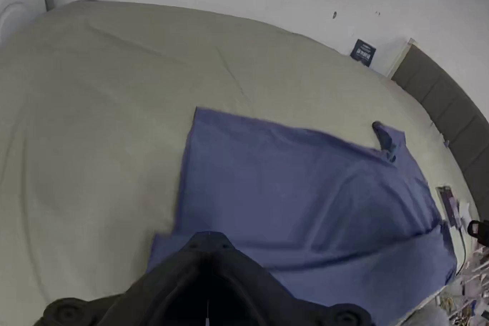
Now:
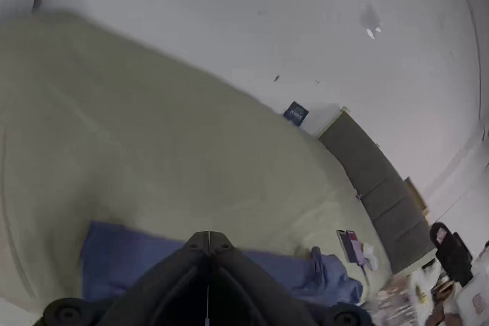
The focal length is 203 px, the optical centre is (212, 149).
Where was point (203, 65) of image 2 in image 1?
[250, 17]
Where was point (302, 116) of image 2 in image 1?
[369, 54]
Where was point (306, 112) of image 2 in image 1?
[373, 50]
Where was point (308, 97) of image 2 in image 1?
[371, 33]
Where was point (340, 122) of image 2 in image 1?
[411, 57]
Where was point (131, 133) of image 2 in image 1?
[189, 104]
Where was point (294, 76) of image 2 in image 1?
[352, 11]
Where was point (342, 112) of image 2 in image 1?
[411, 45]
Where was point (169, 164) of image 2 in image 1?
[250, 136]
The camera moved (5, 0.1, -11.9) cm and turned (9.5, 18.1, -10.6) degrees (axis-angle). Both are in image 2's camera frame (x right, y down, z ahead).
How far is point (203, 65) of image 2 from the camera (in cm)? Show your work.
Same point in image 1: (250, 17)
Lens distortion: too large to triangulate
Depth ≈ 113.8 cm
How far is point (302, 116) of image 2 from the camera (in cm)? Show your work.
Same point in image 1: (369, 54)
Lens distortion: too large to triangulate
Depth ≈ 141.8 cm
